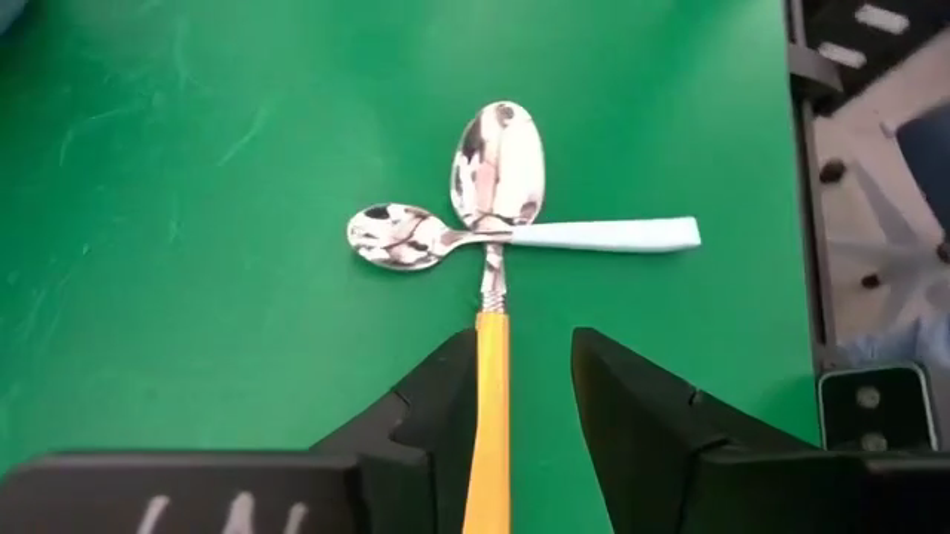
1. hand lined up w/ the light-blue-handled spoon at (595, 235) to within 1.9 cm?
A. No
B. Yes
A.
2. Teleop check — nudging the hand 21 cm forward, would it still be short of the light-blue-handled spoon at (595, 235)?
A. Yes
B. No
B.
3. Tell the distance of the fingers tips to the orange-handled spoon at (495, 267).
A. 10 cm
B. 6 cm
A.
